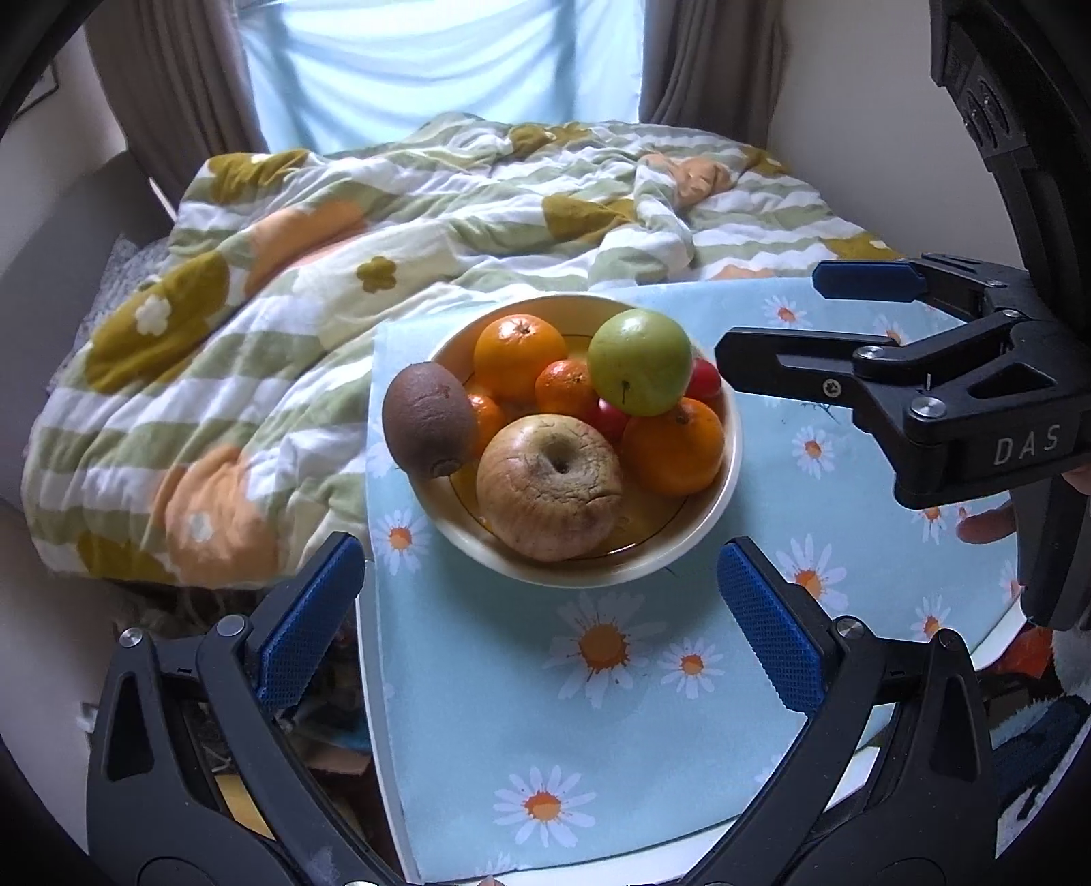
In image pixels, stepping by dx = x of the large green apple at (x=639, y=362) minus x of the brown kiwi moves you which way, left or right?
right
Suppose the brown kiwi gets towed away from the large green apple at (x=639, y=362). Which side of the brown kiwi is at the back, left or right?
right
